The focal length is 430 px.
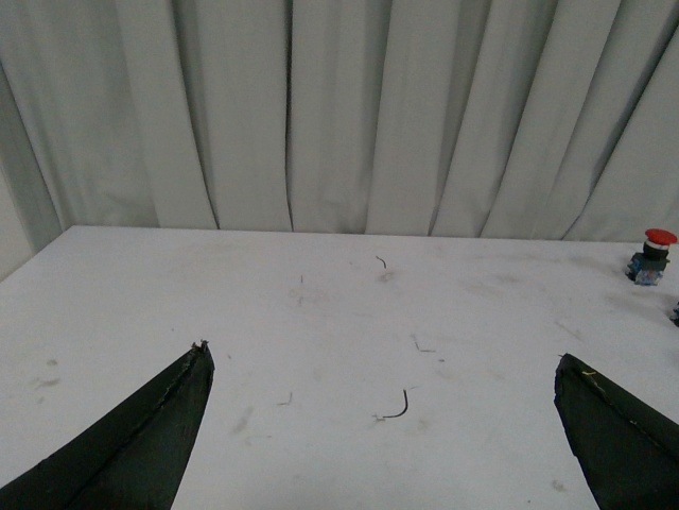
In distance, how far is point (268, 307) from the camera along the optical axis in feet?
1.750

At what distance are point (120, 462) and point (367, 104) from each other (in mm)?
570

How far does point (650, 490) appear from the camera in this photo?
73 mm

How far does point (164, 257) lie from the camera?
2.041 ft

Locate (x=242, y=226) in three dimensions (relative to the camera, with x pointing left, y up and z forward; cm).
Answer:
(16.1, 5.6, 69.9)

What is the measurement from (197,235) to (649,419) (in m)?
0.674

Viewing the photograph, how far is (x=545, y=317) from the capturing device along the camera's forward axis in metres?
0.534

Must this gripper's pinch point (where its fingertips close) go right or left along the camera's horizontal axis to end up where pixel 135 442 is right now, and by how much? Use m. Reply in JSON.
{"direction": "left", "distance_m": 0.043}

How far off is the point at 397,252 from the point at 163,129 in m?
0.382

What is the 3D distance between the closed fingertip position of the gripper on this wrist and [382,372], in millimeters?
358

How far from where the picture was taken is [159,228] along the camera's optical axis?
700 mm

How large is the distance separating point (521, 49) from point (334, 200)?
0.324 meters

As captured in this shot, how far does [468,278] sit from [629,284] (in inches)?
9.24

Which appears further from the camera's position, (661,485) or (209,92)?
(209,92)

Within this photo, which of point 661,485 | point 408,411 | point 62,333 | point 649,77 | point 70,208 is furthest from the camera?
point 70,208

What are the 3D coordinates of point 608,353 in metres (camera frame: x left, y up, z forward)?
(-0.309, -0.106, 0.483)

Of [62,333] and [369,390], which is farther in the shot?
[62,333]

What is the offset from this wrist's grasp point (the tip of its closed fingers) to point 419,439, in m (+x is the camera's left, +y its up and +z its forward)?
(-0.062, -0.137, 0.274)

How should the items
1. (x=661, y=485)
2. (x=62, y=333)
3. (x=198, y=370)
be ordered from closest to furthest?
(x=661, y=485)
(x=198, y=370)
(x=62, y=333)

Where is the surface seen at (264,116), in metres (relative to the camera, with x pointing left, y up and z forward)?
(0.103, 0.198, 0.579)

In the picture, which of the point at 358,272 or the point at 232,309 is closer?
the point at 232,309

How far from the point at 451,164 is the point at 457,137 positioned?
3.9cm

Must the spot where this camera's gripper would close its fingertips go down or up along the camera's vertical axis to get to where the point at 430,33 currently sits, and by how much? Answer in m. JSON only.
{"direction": "up", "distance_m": 0.298}

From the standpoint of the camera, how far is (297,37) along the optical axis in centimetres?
52.1

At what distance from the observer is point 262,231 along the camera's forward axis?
702mm

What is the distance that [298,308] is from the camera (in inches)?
20.99

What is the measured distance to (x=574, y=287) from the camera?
23.42 inches
